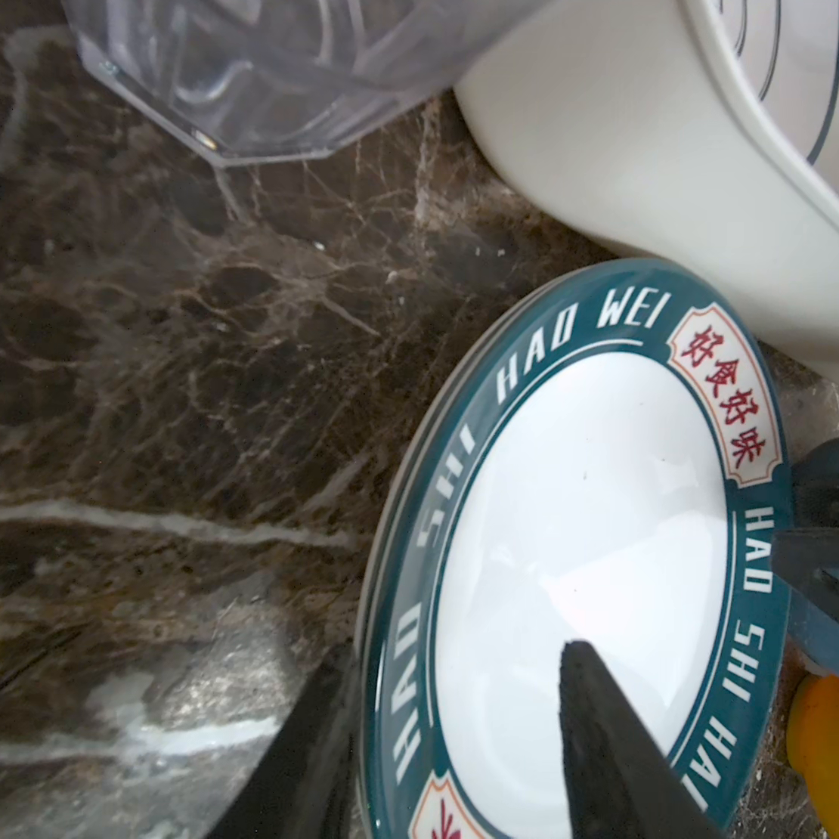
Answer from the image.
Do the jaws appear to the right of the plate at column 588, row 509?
No

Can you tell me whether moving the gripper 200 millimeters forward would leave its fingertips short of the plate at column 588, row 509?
No

